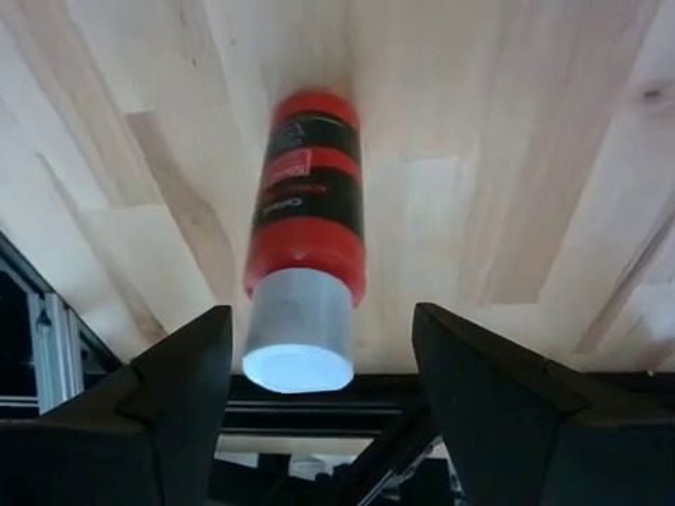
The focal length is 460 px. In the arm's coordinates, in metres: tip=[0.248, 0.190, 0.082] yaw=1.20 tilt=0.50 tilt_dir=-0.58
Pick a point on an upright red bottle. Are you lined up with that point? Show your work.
Upright red bottle: pixel (307, 239)
Where the gripper would land: (335, 312)
Gap right in the picture ≈ -0.009 m
Gap up in the picture ≈ 0.006 m
Picture right, in the arm's axes = (cos(yaw), sin(yaw)) = (cos(1.20), sin(1.20)) = (0.362, 0.932)
Picture up, in the arm's axes = (-sin(yaw), cos(yaw)) = (-0.932, 0.362)
Move = gap right × picture right + gap up × picture up = -0.009 × (0.362, 0.932) + 0.006 × (-0.932, 0.362) = (-0.009, -0.006) m
New position = tip + move = (0.248, 0.190) + (-0.009, -0.006) = (0.239, 0.184) m
Distance to move = √((-0.009)² + (-0.006)²) = 0.011 m
Lined up (within 0.02 m)? 0.011 < 0.02, so yes
